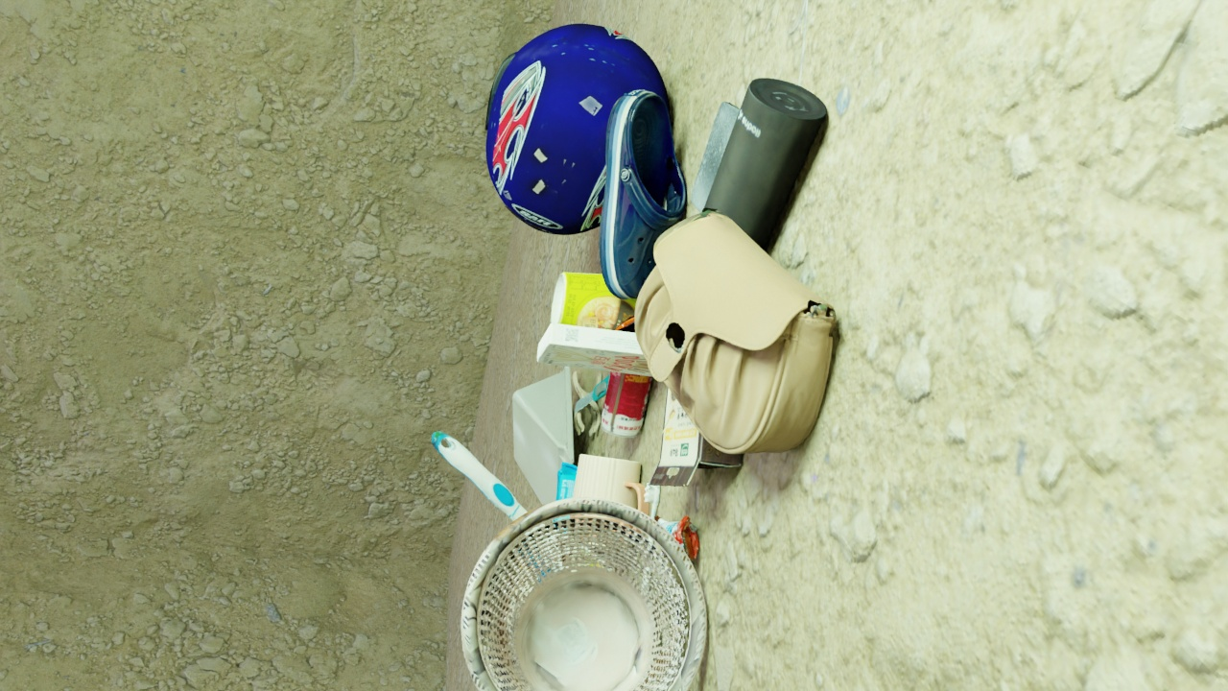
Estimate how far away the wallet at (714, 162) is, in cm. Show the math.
Edge pixels: (731, 104), (693, 207)
Physical size ≈ 11.7 cm
Apparent size = √((731 − 693)² + (207 − 104)²) = 110 px
Focal length ≈ 880 px
Distance = focal length × physical size ÷ apparent size = 880 × 11.7 ÷ 110 = 93.6 cm
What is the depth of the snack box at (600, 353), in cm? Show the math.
Edge pixels: (536, 348), (645, 360)
Physical size ≈ 12.6 cm
Apparent size = √((645 − 536)² + (360 − 348)²) = 110 px
Distance = focal length × physical size ÷ apparent size = 880 × 12.6 ÷ 110 = 100.8 cm
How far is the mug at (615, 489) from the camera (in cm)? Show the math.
Edge pixels: (572, 497), (648, 508)
Physical size ≈ 9.5 cm
Apparent size = √((648 − 572)² + (508 − 497)²) = 77 px
Distance = focal length × physical size ÷ apparent size = 880 × 9.5 ÷ 77 = 108.6 cm
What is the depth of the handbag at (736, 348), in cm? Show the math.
Edge pixels: (727, 216), (727, 453)
Physical size ≈ 19.2 cm
Apparent size = 453 − 216 = 237 px
Distance = focal length × physical size ÷ apparent size = 880 × 19.2 ÷ 237 = 71.3 cm
